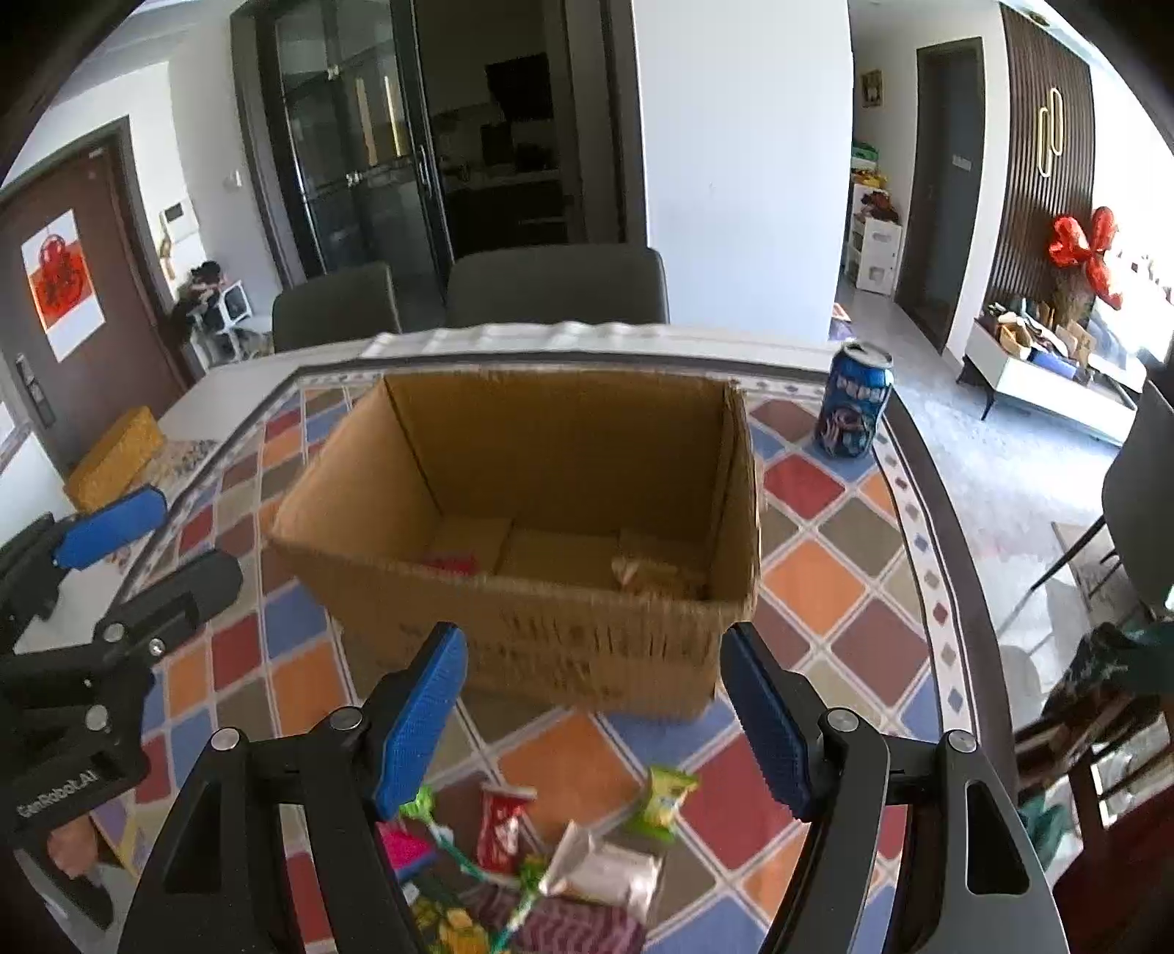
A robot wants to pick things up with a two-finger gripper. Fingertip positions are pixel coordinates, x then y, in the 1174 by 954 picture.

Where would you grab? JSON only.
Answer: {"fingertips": [[615, 801], [715, 804]]}

